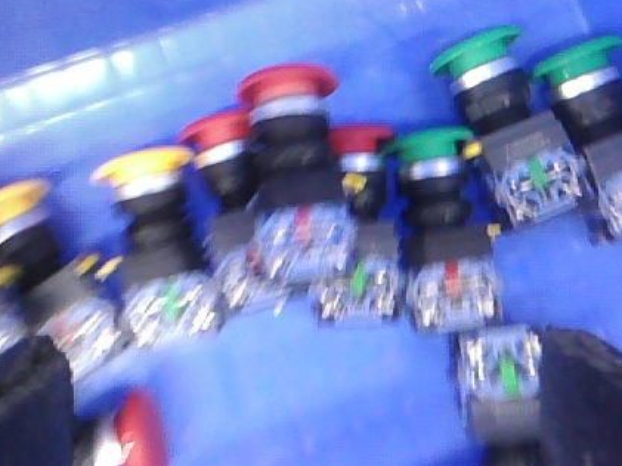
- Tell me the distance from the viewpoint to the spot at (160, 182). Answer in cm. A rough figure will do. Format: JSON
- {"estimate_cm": 28}
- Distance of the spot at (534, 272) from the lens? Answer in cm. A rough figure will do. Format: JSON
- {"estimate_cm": 30}
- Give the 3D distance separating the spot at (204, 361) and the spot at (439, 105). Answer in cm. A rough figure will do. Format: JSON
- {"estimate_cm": 15}
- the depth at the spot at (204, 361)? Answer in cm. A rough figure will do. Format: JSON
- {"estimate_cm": 30}
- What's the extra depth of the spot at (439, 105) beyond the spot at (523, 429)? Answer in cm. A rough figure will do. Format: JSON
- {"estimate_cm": 4}
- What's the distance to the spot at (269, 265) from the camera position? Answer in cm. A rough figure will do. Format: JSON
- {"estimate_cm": 25}
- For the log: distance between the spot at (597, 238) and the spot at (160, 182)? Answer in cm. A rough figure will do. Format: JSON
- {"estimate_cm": 18}
